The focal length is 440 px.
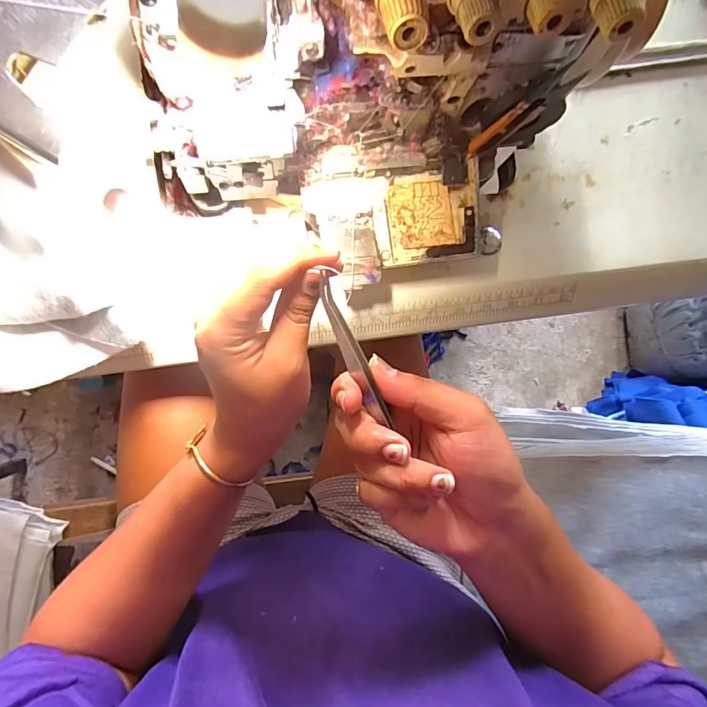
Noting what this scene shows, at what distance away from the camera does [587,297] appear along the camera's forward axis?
40.7 cm

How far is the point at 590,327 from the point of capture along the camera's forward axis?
117.4cm

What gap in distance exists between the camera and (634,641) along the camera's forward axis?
1.000 ft

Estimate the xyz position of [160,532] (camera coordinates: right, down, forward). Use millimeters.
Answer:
(-122, 113, 277)

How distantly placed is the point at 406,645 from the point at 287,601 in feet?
0.327

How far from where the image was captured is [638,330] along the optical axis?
1139 mm

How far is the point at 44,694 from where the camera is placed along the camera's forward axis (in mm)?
242

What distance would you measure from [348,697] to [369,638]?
0.051 metres

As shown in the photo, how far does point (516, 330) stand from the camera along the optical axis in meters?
1.158

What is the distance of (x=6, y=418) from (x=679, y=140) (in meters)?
1.298

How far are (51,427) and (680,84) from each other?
1.248 meters

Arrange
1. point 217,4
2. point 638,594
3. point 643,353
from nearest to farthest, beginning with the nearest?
point 217,4 → point 638,594 → point 643,353

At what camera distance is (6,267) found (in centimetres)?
29.4

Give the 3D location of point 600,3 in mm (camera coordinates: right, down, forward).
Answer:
(117, -166, 207)

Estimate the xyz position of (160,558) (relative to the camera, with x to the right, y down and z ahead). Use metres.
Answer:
(-0.123, 0.131, 0.278)

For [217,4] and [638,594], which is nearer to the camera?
[217,4]

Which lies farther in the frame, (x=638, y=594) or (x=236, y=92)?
(x=638, y=594)

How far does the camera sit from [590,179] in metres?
0.396

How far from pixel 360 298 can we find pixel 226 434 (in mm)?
166

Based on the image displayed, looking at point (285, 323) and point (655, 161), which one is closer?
point (285, 323)

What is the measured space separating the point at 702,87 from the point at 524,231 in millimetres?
224

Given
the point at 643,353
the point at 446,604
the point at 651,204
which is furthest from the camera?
the point at 643,353

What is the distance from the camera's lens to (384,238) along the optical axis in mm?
346
